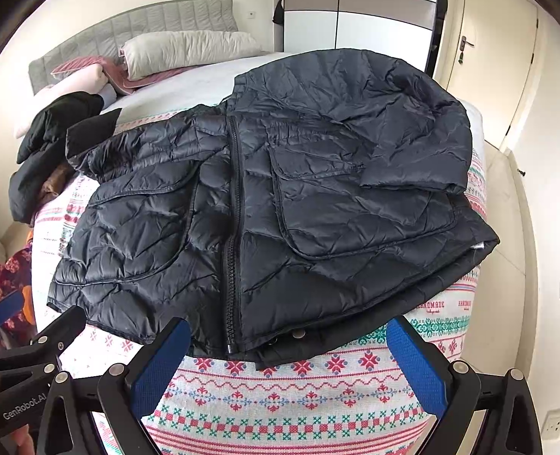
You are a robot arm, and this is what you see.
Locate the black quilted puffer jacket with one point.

(250, 211)

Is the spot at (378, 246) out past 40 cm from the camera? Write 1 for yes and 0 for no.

0

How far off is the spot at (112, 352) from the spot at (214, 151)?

30 cm

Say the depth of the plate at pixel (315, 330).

not in view

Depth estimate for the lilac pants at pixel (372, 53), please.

not found

